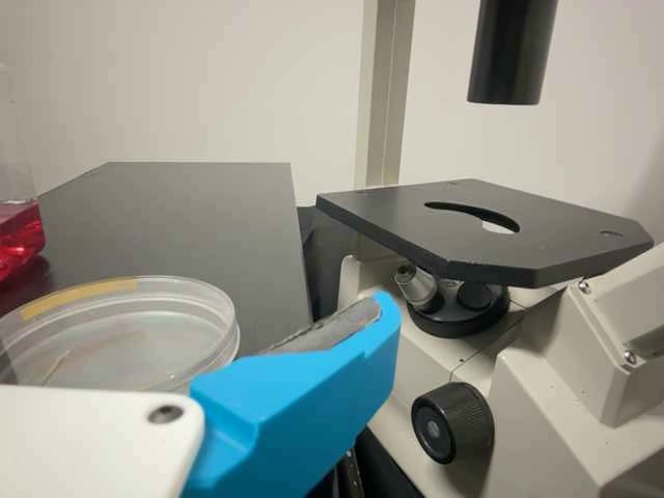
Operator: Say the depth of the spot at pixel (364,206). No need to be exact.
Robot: 34 centimetres
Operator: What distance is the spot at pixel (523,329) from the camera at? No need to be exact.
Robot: 28 centimetres
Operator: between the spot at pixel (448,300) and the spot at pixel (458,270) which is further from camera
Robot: the spot at pixel (448,300)
